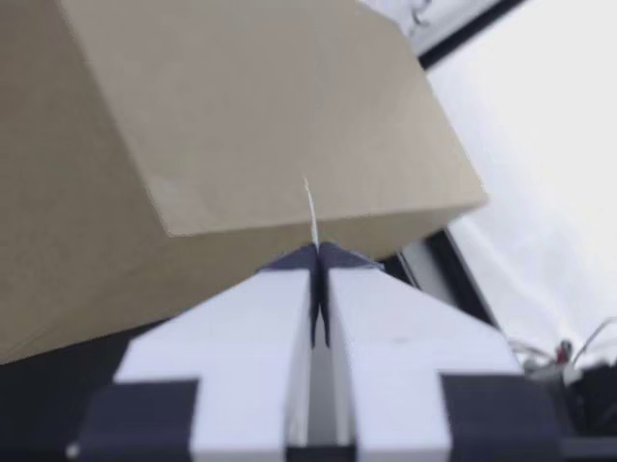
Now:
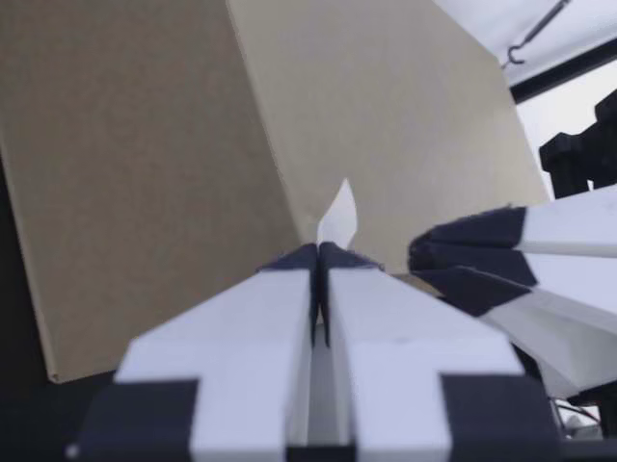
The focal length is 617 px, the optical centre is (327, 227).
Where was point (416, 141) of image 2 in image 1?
[291, 108]
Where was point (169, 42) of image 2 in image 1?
[20, 45]
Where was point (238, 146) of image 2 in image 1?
[91, 128]
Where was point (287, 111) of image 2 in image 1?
[135, 91]
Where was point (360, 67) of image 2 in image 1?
[221, 47]
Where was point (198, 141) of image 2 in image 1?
[57, 129]
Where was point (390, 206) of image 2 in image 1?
[259, 167]
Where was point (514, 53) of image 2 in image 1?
[418, 15]
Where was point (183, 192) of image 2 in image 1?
[53, 177]
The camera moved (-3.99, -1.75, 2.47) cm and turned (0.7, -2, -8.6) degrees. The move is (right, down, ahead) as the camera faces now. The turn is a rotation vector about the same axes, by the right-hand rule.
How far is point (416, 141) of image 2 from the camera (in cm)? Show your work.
In image 1: (291, 108)
Lens distortion: small
Without the rotation = (291, 108) rotated by (-0.7, 2, 8.6) degrees = (330, 113)
Parallax in x = 330 - 416 = -86 px
Pixels from centre = 330 - 327 = 3 px
Depth = (focal length · move right - pixels from centre · move ahead) / parallax = (617 · (-3.99) - 3 · 2.47) / (-86) = (-2461.83 - 7.41) / (-86) = -2469.24 / (-86) = 28.7 cm
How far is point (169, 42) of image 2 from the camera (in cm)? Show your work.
In image 1: (20, 45)
Lens distortion: small
Without the rotation = (20, 45) rotated by (-0.7, 2, 8.6) degrees = (77, 15)
Parallax in x = 77 - 169 = -92 px
Pixels from centre = 77 - 327 = -250 px
Depth = (focal length · move right - pixels from centre · move ahead) / parallax = (617 · (-3.99) - (-250) · 2.47) / (-92) = (-2461.83 - (-617.5)) / (-92) = -1844.33 / (-92) = 20.0 cm
